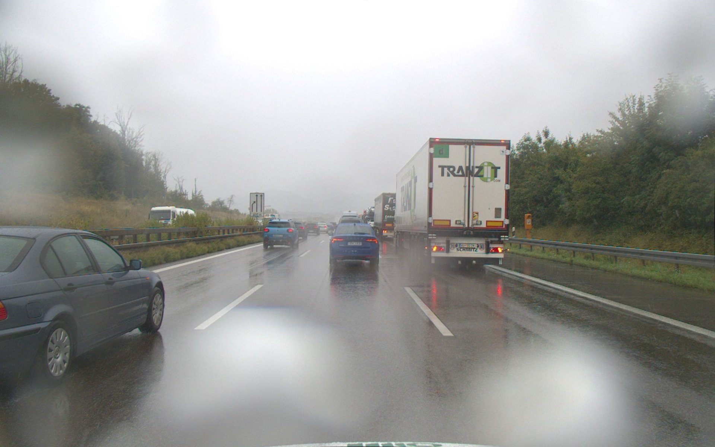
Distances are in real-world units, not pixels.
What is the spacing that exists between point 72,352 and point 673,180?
23.7m

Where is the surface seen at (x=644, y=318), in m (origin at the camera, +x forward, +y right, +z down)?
(9.87, 4.61, 1.55)

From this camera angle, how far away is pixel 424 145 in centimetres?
1897

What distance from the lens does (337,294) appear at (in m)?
20.2

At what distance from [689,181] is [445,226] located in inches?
401

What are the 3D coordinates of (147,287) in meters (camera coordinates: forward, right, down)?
(7.71, -2.77, 0.82)

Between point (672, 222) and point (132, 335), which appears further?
point (672, 222)

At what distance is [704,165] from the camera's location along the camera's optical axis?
21.9 meters

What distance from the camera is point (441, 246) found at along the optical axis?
18940mm

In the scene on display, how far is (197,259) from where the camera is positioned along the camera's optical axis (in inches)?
907

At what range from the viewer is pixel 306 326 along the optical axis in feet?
28.8

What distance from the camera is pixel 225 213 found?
172 feet

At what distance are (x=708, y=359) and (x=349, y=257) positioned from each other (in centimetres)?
1410

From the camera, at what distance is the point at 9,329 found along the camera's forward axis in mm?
4624

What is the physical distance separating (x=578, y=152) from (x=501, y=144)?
1955cm

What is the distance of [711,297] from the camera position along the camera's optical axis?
1501 cm

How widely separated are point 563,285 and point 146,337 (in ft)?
34.8

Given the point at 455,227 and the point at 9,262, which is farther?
the point at 455,227

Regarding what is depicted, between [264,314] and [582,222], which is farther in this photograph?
[264,314]

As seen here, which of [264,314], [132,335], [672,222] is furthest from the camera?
[264,314]

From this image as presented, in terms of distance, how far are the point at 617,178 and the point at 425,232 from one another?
1487 centimetres

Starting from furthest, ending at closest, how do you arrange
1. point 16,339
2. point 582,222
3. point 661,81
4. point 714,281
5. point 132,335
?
1. point 582,222
2. point 661,81
3. point 714,281
4. point 132,335
5. point 16,339

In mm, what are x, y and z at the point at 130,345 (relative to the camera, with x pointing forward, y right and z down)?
(7298, -2832, 1447)
